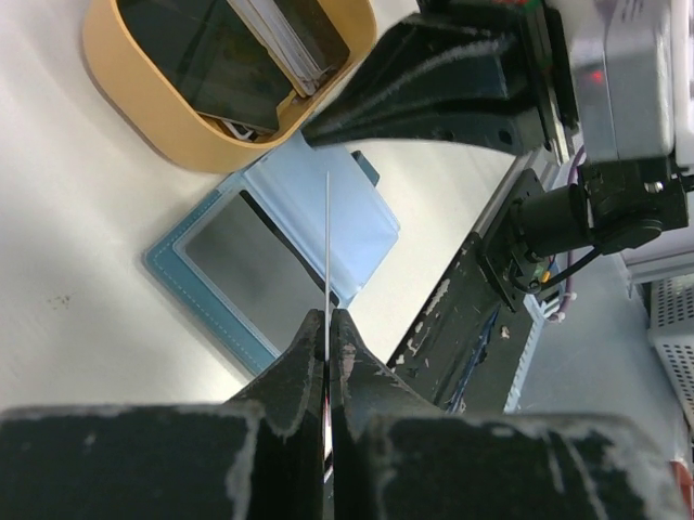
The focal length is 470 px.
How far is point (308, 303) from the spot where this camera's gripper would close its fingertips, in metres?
0.109

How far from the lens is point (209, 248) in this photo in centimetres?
22.0

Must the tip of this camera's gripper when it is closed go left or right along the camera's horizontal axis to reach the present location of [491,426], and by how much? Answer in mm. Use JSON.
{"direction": "right", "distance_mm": 16}

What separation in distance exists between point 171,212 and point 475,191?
0.314 meters

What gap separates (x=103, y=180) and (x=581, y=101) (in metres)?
0.186

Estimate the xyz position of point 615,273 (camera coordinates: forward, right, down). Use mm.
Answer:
(700, 397, 20)

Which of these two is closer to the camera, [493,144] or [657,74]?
[657,74]

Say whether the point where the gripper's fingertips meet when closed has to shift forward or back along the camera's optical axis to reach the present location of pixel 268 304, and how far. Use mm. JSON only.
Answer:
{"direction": "forward", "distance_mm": 87}

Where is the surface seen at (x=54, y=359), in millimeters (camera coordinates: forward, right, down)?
(170, -109, 37)

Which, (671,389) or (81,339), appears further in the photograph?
(671,389)

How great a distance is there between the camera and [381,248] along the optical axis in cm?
30.0

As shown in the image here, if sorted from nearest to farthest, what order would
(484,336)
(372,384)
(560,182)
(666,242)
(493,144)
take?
(372,384) → (493,144) → (484,336) → (560,182) → (666,242)

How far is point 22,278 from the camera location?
0.169 meters

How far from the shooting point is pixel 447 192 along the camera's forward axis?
412mm

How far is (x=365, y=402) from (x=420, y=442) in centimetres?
4.7

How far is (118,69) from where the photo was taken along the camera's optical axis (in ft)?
0.623

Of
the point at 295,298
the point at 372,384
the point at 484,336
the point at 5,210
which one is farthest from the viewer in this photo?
the point at 484,336

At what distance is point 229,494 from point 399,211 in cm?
33.0

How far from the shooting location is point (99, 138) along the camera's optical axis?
0.203 meters

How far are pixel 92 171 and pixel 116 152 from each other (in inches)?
0.61

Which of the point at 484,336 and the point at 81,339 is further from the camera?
the point at 484,336

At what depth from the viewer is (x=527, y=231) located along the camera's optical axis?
0.458 m

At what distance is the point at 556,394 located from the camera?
457 millimetres

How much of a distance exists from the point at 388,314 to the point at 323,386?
0.227 meters

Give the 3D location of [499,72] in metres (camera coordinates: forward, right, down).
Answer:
(0.181, 0.058, -0.072)

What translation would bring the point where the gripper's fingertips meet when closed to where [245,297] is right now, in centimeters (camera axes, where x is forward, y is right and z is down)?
(7.8, -4.4, -0.1)

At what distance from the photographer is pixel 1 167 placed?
0.568ft
